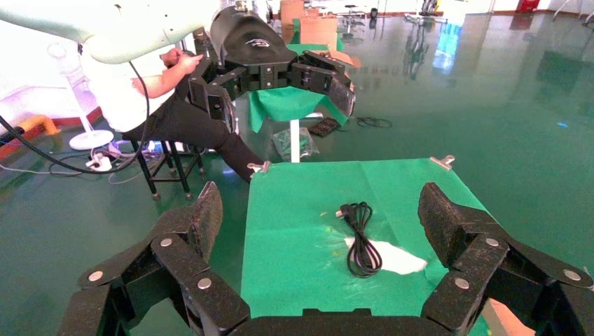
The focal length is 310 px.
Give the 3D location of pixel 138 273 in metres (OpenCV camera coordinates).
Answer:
(-0.048, 0.031, 0.091)

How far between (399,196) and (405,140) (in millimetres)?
1412

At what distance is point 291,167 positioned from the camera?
915 mm

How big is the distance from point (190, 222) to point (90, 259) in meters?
1.636

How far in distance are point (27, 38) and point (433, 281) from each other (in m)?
2.680

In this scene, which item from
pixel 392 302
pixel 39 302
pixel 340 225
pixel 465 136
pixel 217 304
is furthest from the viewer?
pixel 465 136

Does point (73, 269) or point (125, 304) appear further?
point (73, 269)

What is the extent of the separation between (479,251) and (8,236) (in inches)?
82.58

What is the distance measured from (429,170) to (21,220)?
2.019 m

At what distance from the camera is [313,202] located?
0.780 m

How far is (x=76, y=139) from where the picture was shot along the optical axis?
221.5 cm

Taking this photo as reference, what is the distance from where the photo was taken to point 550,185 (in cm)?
167.3

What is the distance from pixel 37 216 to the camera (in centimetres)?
163.8

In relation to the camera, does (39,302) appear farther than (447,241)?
Yes

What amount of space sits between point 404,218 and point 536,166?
1.620 metres

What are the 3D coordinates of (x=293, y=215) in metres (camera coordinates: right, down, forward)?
(-0.012, 0.106, 0.741)

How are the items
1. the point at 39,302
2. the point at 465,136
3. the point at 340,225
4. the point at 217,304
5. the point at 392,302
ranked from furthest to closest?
1. the point at 465,136
2. the point at 39,302
3. the point at 340,225
4. the point at 392,302
5. the point at 217,304

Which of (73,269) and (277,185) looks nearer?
(277,185)

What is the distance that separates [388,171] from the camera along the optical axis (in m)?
0.886

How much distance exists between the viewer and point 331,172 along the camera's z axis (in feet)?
2.911

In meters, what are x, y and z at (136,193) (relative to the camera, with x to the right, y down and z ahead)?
(-0.959, 0.131, 1.799)

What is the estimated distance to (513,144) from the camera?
2032 mm

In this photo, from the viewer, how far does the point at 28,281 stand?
1300 mm
